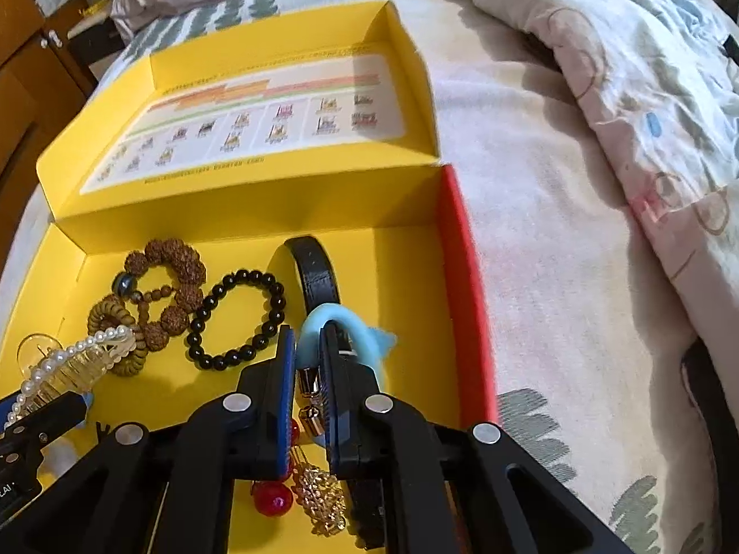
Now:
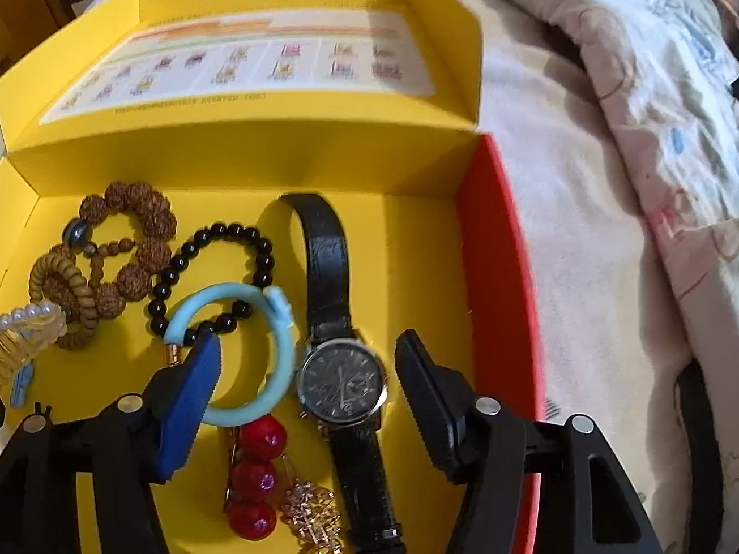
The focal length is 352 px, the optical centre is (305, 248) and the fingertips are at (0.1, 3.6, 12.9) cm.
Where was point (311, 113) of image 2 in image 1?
[300, 171]
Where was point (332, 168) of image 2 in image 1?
[326, 211]
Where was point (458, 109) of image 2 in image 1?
[424, 146]
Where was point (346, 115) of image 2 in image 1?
[328, 169]
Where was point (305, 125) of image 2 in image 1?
[296, 182]
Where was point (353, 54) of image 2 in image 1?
[336, 107]
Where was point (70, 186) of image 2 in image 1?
[113, 245]
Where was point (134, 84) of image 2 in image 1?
[157, 155]
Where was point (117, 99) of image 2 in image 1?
[145, 170]
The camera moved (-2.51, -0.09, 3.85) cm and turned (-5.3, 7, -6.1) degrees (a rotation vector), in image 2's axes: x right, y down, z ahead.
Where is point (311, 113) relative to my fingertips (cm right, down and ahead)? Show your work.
Same point in image 1: (300, 171)
Lens distortion: small
Corrected for the turn = (300, 171) rotated by (5.3, -7, 6.1) degrees = (266, 133)
Disparity in x = 266 - 311 = -45 px
Pixels from centre = 266 - 305 = -39 px
Depth = (focal length · move right - pixels from centre · move ahead) / disparity = (352 · (-2.51) - (-39) · 3.85) / (-45) = (-883.52 - (-150.15)) / (-45) = -733.37 / (-45) = 16.3 cm
Right of the camera ≈ 0.3 cm
Down from the camera ≈ -6.6 cm
From the fingertips = (right, down, depth) - fingertips = (0.3, -6.6, 16.3) - (0.1, 3.6, 12.9) = (0.2, -10.2, 3.4) cm
Would closing now pinch that exact spot? no
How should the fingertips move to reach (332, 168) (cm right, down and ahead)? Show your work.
Same point in image 1: (326, 211)
Lens distortion: small
Corrected for the turn = (326, 211) rotated by (5.3, -7, 6.1) degrees = (289, 178)
Disparity in x = 289 - 332 = -43 px
Pixels from centre = 289 - 305 = -16 px
Depth = (focal length · move right - pixels from centre · move ahead) / disparity = (352 · (-2.51) - (-16) · 3.85) / (-43) = (-883.52 - (-61.6)) / (-43) = -821.92 / (-43) = 19.1 cm
Right of the camera ≈ 1.5 cm
Down from the camera ≈ -4.5 cm
From the fingertips = (right, down, depth) - fingertips = (1.5, -4.5, 19.1) - (0.1, 3.6, 12.9) = (1.4, -8.1, 6.2) cm
Would closing now pinch that exact spot? no
